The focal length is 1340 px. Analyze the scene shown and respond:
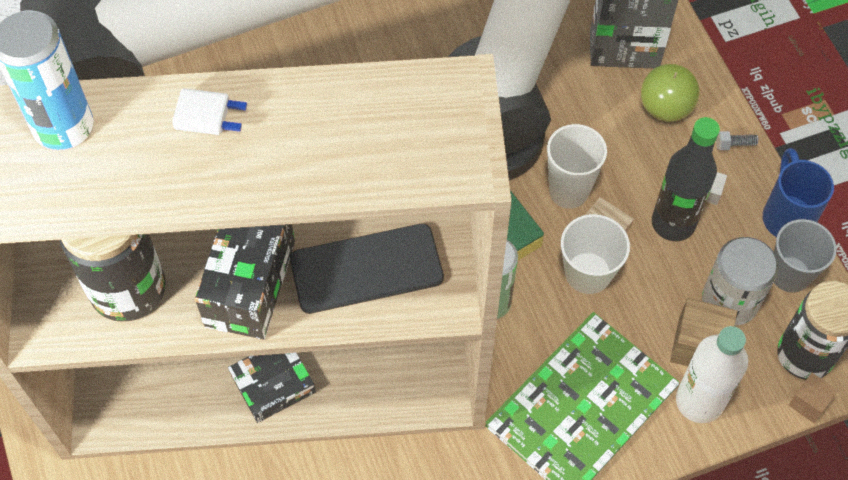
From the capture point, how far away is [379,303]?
1394 mm

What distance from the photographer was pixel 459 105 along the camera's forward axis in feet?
3.860

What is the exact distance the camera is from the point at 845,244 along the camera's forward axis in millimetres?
2536

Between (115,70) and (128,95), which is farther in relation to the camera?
(115,70)

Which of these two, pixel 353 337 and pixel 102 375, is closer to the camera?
pixel 353 337

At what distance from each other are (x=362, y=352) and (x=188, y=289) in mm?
330

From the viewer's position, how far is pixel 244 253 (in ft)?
4.401

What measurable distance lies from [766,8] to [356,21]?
47.32 inches

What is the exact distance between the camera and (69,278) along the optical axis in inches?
55.40

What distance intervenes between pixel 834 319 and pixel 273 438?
0.677 metres

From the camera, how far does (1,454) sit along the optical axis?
2.342 m

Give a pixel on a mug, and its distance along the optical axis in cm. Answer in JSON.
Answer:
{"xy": [801, 189], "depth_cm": 176.3}

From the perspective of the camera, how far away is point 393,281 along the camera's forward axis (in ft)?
4.583

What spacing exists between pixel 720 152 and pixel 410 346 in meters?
0.512

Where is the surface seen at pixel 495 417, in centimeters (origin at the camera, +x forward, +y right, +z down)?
(163.0, 8.7, 21.6)

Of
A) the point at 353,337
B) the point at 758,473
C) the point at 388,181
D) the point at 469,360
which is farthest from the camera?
the point at 758,473

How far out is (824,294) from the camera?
156.0cm

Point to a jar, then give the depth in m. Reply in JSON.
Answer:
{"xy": [816, 332], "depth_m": 1.557}

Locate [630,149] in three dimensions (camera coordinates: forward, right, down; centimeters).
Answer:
(182.3, 28.1, -12.3)
